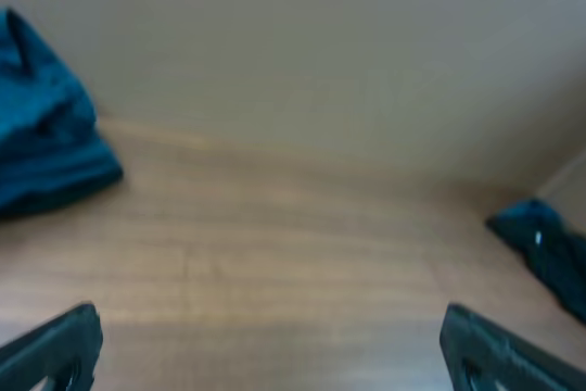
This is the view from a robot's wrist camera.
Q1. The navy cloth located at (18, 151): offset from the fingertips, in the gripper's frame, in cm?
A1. left by 24.2, down by 3.5, forward by 24.4

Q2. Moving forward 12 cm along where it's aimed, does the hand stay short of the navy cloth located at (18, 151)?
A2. Yes

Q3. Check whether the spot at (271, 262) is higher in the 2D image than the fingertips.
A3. Yes

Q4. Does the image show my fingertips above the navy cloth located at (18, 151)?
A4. No

